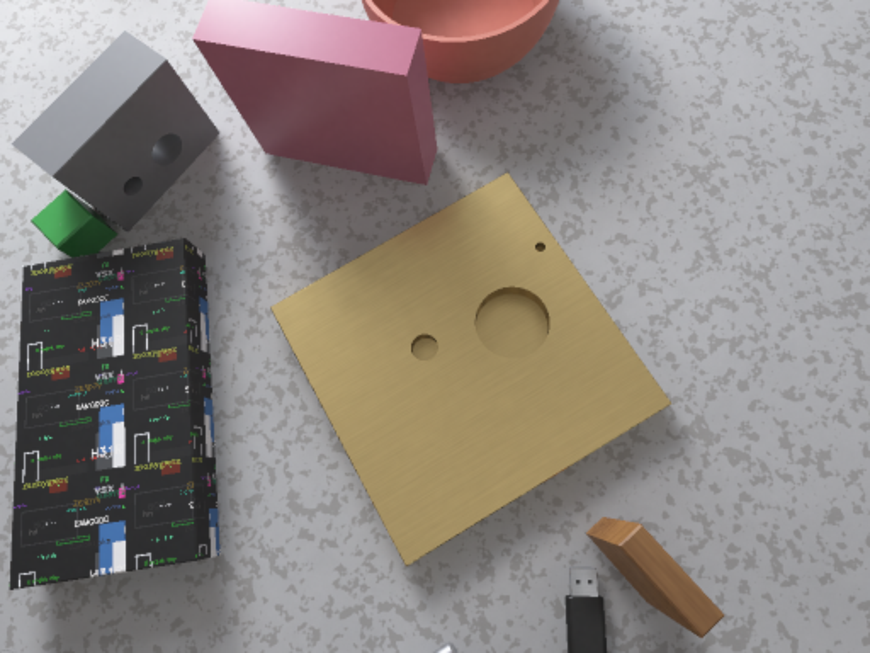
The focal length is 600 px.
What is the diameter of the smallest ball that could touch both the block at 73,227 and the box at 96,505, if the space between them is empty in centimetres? About 0.7 cm.
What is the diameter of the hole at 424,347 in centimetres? About 1.4 cm.
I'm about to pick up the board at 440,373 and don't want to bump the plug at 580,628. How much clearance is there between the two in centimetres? About 3.8 cm.
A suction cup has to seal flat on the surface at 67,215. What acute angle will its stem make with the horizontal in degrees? About 90°.
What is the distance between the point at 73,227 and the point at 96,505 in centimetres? About 14.7 cm.
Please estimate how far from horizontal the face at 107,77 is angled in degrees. About 0°.
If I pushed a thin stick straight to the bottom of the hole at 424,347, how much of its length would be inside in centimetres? About 0.8 cm.
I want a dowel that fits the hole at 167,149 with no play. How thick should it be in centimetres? About 2.0 cm.
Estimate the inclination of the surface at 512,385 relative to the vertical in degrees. About 90°.
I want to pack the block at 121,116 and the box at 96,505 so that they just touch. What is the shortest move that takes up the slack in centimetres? About 2.3 cm.
